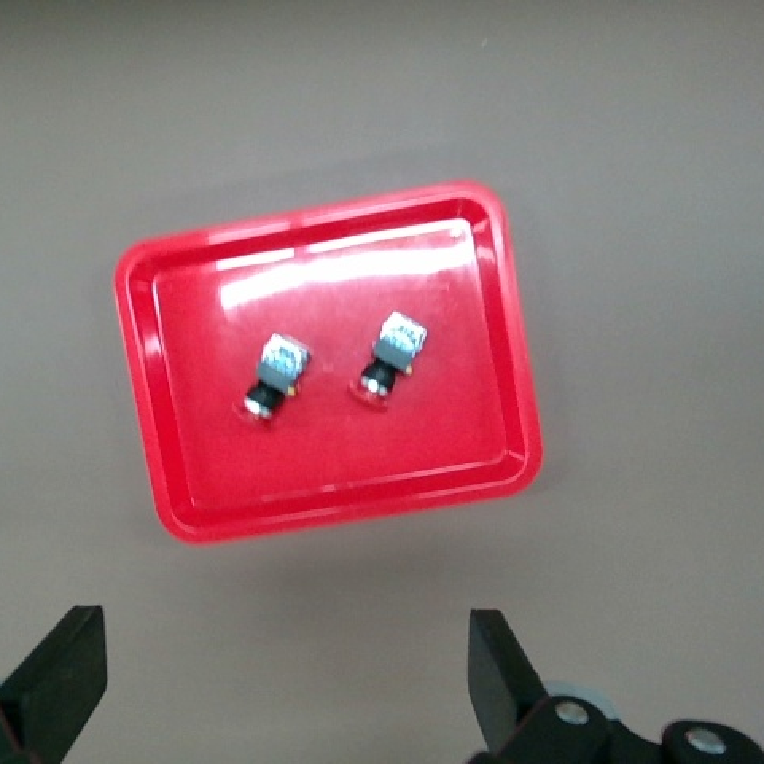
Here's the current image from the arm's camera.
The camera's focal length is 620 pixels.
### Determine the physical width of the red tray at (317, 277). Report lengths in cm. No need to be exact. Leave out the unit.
33

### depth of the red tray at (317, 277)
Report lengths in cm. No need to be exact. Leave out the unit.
54

